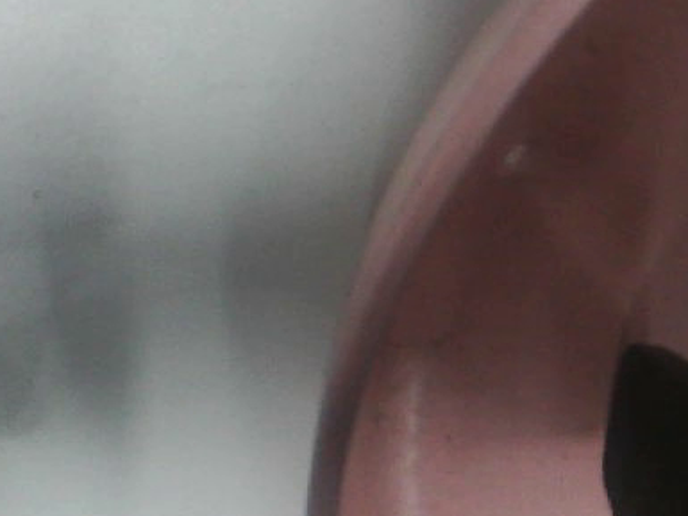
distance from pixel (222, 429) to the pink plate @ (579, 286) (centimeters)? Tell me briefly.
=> The Euclidean distance from pixel (222, 429) to the pink plate @ (579, 286) measures 5.3 cm.
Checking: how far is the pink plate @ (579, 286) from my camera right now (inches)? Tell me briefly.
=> The pink plate @ (579, 286) is at a depth of 4.8 in.
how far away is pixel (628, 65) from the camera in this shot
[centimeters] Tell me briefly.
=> The range from the camera to pixel (628, 65) is 10.9 cm.
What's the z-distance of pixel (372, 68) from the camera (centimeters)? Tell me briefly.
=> Along the camera's viewing axis, pixel (372, 68) is 11.0 cm out.
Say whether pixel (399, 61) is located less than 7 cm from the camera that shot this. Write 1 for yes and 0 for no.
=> 0
